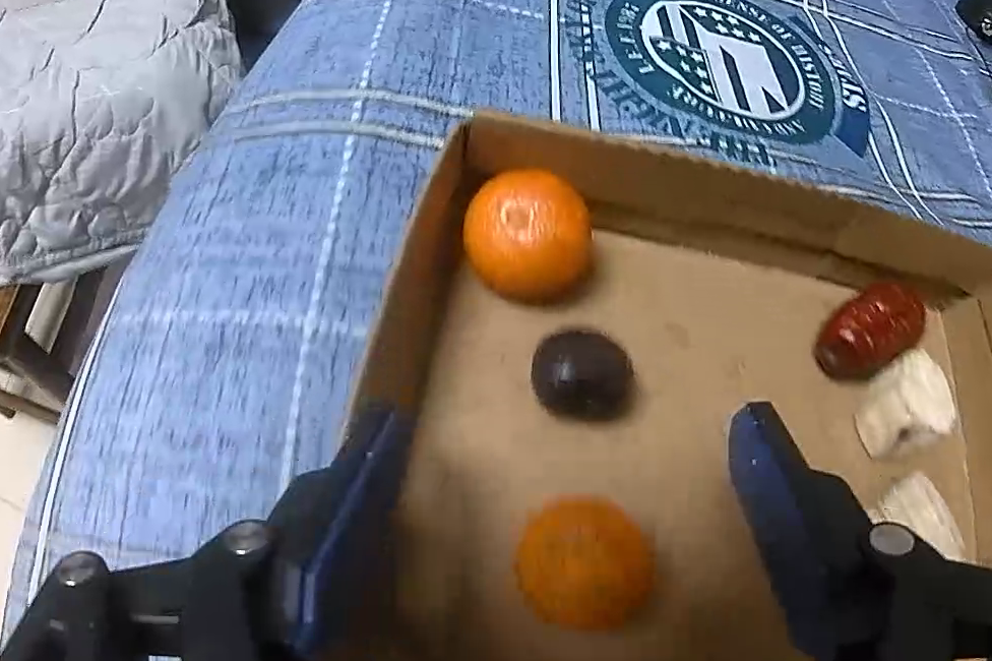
Prompt: If this photo were printed mirror-reversed across a two-page spread, which page would the cardboard box at x=719, y=272 be on, right or left?
Response: left

Prompt: If you stood in front of the camera facing into its lens, which hand would be on the side of the cardboard box at x=719, y=272: right or left?
Response: left

